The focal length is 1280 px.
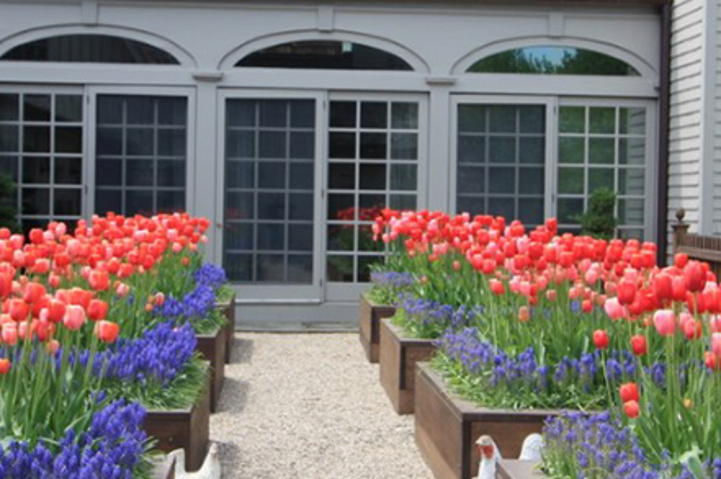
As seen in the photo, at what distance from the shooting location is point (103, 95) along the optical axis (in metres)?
14.6

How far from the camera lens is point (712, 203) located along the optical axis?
13.8 metres

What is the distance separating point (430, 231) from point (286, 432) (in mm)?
1934

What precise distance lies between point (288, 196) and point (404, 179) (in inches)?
54.0

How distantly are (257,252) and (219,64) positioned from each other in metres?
2.22

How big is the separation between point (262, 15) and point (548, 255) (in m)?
8.87

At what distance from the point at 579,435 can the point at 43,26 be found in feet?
37.1

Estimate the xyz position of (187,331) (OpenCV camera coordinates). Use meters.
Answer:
(-0.99, 0.52, 7.28)

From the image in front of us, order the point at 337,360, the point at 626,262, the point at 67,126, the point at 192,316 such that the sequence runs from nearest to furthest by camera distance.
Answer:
the point at 626,262 < the point at 192,316 < the point at 337,360 < the point at 67,126

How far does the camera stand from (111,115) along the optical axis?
14.6m

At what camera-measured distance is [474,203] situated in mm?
15059

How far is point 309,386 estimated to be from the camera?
1016cm

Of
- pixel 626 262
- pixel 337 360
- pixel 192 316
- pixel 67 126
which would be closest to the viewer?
pixel 626 262

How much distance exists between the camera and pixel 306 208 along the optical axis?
14.9 m

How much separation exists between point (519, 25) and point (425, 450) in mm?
8683

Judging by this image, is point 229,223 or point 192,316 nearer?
point 192,316

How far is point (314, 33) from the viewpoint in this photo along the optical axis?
48.5ft

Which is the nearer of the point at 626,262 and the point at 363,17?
the point at 626,262

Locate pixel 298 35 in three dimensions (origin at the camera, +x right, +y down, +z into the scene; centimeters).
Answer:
(-72, -237, 1475)

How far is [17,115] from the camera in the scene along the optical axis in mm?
14515

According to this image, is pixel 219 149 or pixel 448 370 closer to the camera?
pixel 448 370

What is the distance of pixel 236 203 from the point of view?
14820 millimetres

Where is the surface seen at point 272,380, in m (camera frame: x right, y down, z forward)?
(-0.72, 1.15, 10.49)
